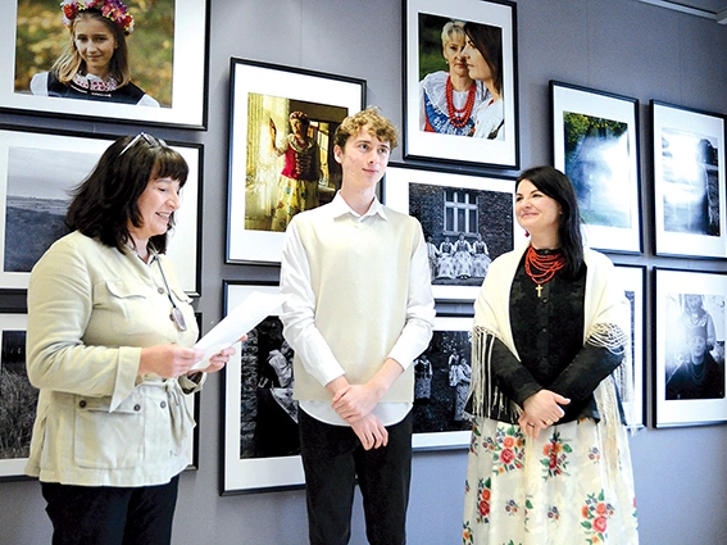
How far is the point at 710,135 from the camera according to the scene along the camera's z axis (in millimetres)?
3304

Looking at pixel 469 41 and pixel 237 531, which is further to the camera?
pixel 469 41

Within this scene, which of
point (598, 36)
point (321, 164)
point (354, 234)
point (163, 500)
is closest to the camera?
point (163, 500)

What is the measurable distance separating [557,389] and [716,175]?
1.94m

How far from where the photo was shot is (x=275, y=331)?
2.34 metres

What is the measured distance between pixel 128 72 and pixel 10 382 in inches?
41.5

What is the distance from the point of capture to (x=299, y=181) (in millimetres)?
2401

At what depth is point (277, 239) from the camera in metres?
2.35

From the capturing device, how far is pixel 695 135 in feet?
10.7

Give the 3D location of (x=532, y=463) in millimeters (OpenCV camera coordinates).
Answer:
(503, 568, 1990)

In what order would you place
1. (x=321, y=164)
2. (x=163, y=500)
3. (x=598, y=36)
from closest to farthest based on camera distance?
(x=163, y=500), (x=321, y=164), (x=598, y=36)

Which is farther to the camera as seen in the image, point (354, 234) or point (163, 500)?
point (354, 234)

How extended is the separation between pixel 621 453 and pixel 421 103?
1.47 m

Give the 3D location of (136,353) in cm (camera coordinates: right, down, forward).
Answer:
(-47, 17, 136)

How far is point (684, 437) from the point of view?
311 cm

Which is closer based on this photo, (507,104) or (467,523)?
(467,523)

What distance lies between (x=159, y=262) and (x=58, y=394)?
0.39m

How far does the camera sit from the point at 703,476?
10.3 ft

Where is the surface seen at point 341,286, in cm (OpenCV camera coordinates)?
(-6, 4, 196)

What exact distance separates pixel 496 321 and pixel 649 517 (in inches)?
59.8

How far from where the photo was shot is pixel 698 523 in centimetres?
311

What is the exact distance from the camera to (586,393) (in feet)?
6.42

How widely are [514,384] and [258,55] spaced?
145 centimetres
